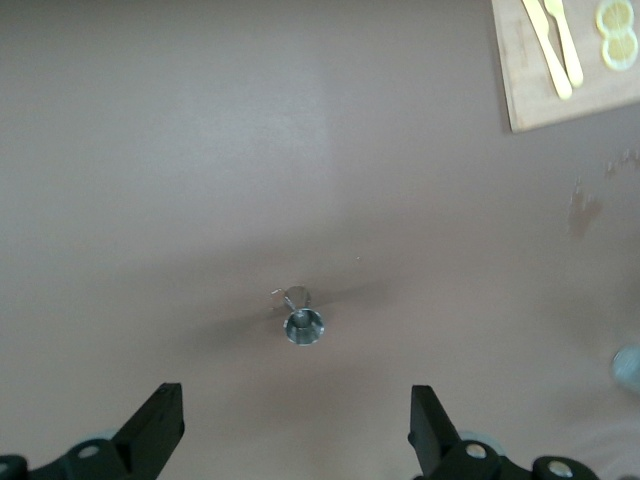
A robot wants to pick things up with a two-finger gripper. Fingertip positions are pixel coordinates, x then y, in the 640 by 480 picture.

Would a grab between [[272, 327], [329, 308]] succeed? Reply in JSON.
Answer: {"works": true}

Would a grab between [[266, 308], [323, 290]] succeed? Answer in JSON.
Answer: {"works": false, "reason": "slips"}

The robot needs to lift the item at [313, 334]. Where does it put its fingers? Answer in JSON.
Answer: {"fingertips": [[277, 329], [327, 314]]}

